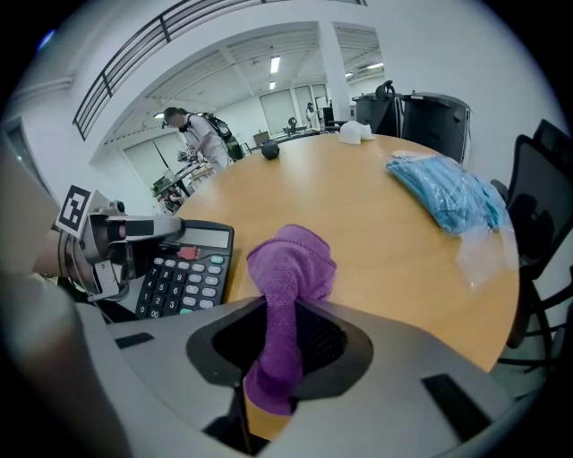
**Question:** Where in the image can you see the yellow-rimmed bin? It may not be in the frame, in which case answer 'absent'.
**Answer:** absent

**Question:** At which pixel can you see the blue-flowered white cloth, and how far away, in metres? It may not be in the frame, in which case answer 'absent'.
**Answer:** absent

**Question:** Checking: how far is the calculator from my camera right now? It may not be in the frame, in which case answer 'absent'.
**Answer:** The depth is 0.139 m.

